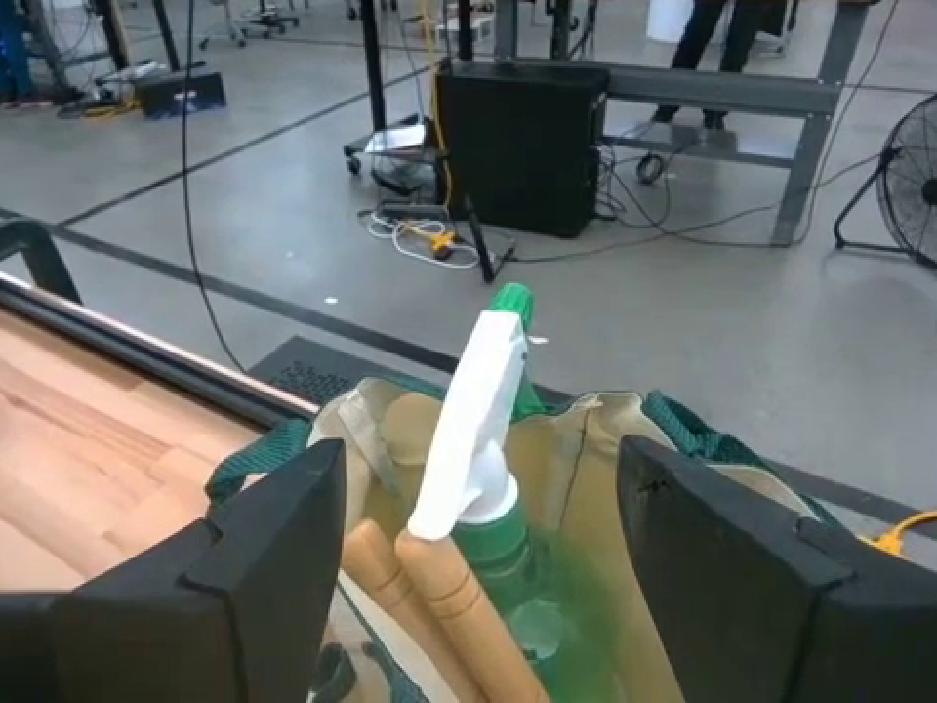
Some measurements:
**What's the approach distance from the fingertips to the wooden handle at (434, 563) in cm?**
4.9 centimetres

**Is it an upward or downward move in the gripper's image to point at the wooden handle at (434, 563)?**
down

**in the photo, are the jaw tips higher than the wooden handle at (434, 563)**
yes

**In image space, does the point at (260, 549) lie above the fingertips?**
no

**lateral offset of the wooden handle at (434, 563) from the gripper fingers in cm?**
left: 0.9 centimetres

